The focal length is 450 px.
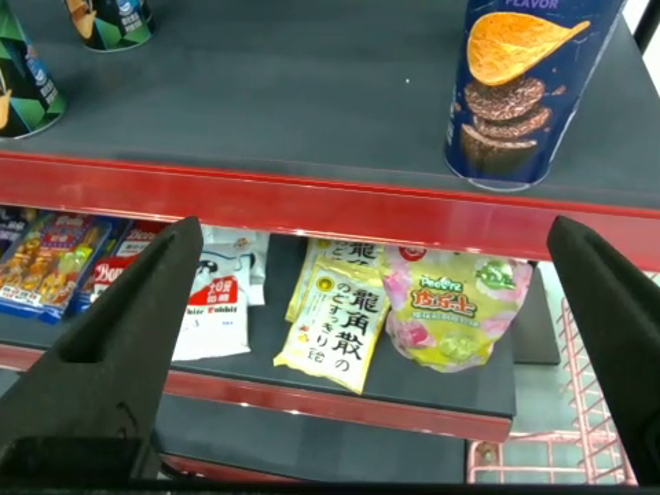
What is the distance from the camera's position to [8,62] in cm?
28.6

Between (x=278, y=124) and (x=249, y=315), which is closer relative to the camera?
(x=278, y=124)

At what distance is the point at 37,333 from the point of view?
69.2 centimetres

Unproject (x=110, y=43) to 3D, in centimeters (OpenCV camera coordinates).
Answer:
(-18.6, -17.3, 38.3)

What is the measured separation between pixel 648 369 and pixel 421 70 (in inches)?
12.05

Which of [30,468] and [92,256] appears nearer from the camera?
[30,468]

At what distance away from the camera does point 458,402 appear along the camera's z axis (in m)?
0.584

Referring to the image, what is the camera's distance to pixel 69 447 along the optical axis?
0.064 m

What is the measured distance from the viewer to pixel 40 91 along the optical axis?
307 millimetres

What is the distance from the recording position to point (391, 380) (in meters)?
0.603

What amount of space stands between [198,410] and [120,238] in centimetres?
31.9

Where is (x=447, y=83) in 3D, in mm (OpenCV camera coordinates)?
(87, -122, 330)

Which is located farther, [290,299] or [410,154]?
[290,299]

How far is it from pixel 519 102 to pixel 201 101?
0.727ft

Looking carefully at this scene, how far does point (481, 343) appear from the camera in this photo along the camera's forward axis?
0.559m

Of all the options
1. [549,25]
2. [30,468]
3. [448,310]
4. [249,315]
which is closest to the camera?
[30,468]

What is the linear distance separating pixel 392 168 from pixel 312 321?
40.1 cm

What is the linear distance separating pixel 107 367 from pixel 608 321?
0.100 metres

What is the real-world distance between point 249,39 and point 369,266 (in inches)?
14.72

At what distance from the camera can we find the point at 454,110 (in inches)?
9.45

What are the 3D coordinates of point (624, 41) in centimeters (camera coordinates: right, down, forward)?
(23.6, -16.4, 35.1)

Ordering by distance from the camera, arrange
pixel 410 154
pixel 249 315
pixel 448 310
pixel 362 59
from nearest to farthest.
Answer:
pixel 410 154, pixel 362 59, pixel 448 310, pixel 249 315

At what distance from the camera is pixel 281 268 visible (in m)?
0.710
